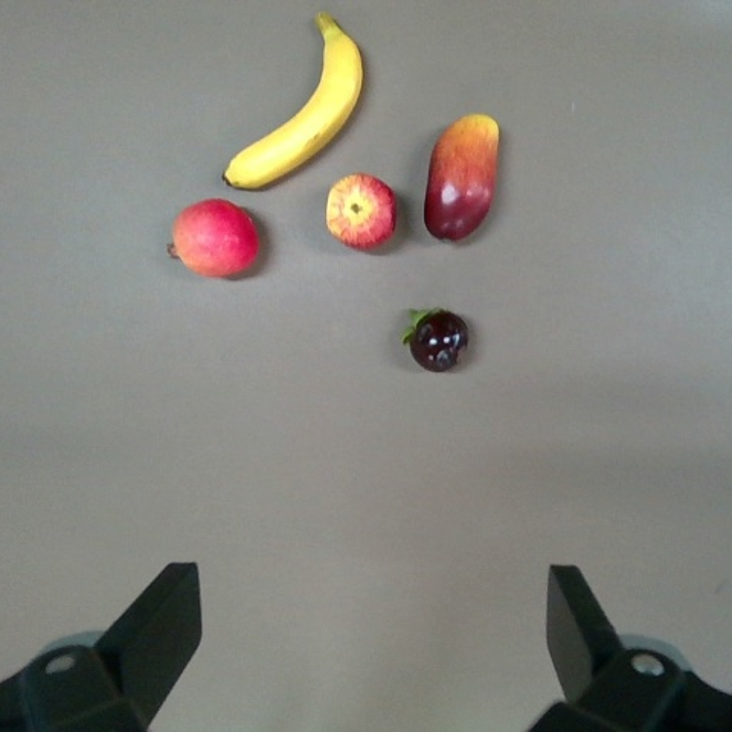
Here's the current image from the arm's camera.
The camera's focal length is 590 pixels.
What's the apple at (360,214)'s width? Measure in cm.
=> ~6.3 cm.
How far are the banana at (311,128) and the apple at (360,214) from each other? Measure in cm.
=> ~10.1 cm.
